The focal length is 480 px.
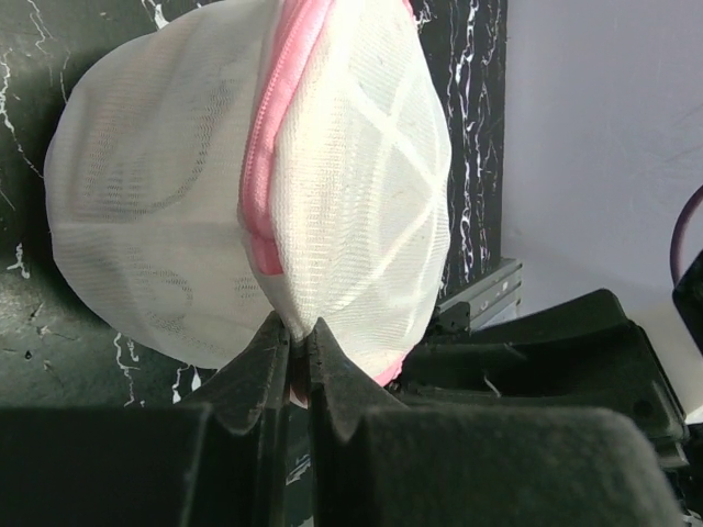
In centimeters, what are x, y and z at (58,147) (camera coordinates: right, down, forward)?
(-12.3, -4.9, 18.8)

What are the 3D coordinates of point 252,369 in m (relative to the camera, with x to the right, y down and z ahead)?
(-0.020, 0.022, 0.095)

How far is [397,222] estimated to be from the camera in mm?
173

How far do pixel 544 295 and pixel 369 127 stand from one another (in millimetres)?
650

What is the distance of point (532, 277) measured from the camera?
0.732m

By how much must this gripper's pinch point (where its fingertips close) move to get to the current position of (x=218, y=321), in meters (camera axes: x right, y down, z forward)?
(-0.027, 0.000, 0.005)

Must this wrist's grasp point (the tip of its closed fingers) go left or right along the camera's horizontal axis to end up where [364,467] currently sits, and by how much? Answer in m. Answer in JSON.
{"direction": "right", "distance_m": 0.018}

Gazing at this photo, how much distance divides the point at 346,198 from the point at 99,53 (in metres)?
0.165

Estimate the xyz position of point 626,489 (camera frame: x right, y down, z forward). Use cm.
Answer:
(1.8, 1.5, 3.2)

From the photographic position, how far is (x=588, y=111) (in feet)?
2.094

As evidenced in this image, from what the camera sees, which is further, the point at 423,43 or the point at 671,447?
the point at 423,43

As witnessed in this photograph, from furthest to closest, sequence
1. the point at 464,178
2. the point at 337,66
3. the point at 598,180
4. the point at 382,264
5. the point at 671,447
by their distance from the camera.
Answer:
the point at 598,180 > the point at 464,178 > the point at 671,447 > the point at 382,264 > the point at 337,66

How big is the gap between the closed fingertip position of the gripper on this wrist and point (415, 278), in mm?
62

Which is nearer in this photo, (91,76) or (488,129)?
(91,76)

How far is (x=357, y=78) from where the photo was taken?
138 mm

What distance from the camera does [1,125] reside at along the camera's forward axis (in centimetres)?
18.8

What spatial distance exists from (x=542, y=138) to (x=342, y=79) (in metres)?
0.620

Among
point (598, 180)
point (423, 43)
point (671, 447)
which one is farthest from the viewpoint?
point (598, 180)

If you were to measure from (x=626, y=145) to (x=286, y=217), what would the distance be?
63.4 centimetres

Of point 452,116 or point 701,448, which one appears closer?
point 701,448

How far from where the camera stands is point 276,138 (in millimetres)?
112

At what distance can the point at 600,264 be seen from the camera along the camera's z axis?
67.1cm

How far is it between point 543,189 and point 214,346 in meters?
0.631

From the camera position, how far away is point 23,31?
0.191 meters

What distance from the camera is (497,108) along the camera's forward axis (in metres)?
0.624

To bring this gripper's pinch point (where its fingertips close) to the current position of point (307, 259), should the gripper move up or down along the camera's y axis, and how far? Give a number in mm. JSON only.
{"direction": "up", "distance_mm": 20}

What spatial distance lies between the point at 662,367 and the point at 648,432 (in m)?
0.041
